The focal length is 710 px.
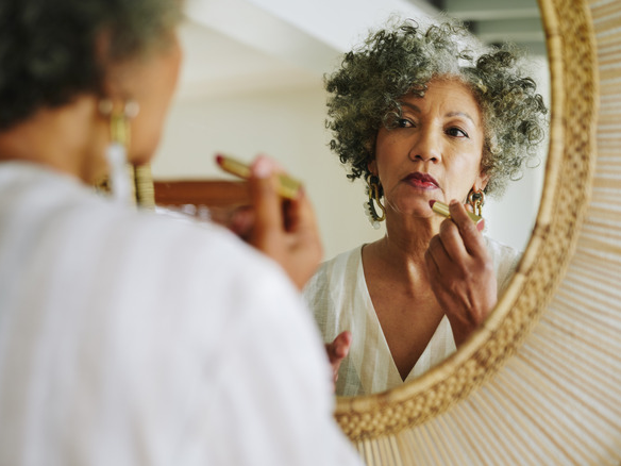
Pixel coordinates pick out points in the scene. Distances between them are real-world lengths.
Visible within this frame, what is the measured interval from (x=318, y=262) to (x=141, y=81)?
6.4 inches

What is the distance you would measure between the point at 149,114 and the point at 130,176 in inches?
7.5

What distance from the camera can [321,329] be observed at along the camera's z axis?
0.61 m

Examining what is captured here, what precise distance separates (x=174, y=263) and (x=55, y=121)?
0.39ft

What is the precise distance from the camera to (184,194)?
0.58m

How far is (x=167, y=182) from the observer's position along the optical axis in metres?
0.59

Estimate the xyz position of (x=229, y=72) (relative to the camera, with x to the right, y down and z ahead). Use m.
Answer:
(-0.06, -0.13, 0.57)

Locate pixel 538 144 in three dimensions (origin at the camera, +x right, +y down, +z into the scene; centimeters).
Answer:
(18, -7, 56)

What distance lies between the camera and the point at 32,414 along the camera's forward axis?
0.32 metres

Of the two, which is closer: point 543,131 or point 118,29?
point 118,29

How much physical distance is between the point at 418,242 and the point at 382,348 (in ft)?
0.31

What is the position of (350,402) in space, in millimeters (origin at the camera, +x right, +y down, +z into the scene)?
(33, 139, 581)

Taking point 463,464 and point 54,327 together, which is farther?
point 463,464

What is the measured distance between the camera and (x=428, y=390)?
574 millimetres

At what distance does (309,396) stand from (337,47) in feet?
1.13

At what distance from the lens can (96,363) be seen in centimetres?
32

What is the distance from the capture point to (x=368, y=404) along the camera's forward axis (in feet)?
1.90

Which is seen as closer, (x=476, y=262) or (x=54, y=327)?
(x=54, y=327)

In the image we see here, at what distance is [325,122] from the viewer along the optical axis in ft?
1.97

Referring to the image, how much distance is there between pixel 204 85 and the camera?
0.57 metres
